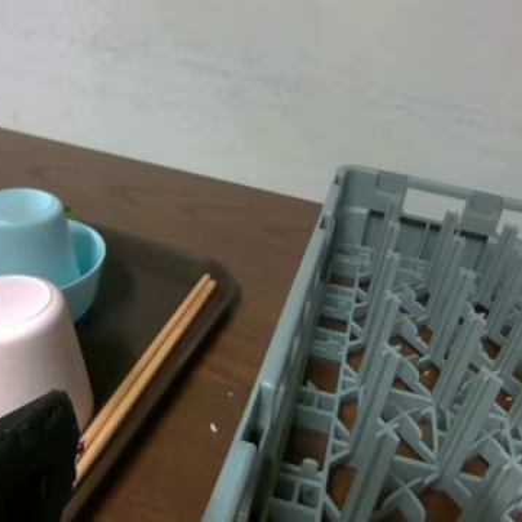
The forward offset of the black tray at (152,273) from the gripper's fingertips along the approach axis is 11.9 in.
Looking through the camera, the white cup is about 8.6 in away.
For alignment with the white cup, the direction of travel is left.
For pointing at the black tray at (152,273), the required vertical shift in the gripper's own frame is down.
